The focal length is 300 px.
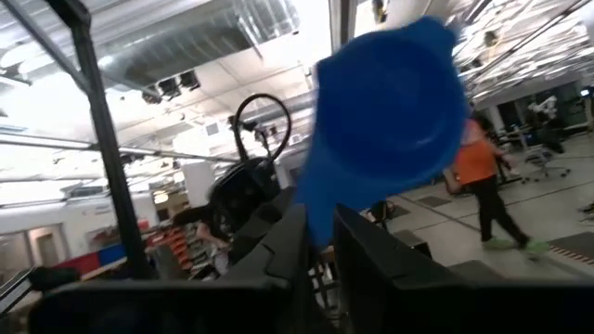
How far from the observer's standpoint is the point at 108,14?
2.062m

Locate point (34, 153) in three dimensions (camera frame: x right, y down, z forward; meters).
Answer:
(-3.310, -0.151, 3.804)

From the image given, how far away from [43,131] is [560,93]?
7.333 meters

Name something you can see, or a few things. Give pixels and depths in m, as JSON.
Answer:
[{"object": "bowl", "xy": [385, 110], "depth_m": 0.137}]

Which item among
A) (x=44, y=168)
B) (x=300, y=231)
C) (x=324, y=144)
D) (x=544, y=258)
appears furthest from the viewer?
(x=44, y=168)

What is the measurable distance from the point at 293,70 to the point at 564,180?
4.323 meters

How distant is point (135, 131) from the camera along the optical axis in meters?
4.287

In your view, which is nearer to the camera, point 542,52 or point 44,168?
point 44,168

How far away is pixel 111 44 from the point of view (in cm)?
233.6

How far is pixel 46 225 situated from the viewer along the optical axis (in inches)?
174.35

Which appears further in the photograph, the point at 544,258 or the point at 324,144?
the point at 544,258

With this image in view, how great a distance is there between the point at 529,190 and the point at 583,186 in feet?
2.071

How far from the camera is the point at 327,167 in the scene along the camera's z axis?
14.9 cm

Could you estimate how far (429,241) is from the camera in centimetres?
387.5

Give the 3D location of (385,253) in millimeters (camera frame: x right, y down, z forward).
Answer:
(20, 20, 68)

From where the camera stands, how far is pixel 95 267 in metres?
3.334

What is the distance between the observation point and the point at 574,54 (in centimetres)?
462.3

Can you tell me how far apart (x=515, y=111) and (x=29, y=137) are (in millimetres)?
6997
